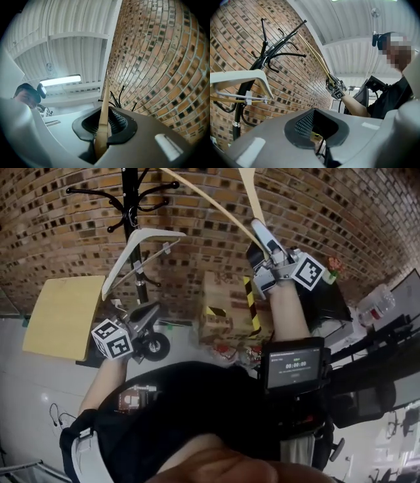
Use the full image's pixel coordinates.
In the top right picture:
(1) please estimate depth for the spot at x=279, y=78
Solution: 50.0 cm from the camera.
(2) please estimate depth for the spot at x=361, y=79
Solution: 205.4 cm from the camera.
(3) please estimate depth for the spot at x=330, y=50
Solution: 148.0 cm from the camera.
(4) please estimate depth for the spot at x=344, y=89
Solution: 36.1 cm from the camera.
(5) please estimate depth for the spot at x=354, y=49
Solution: 117.3 cm from the camera.
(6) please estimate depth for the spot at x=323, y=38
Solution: 121.2 cm from the camera.
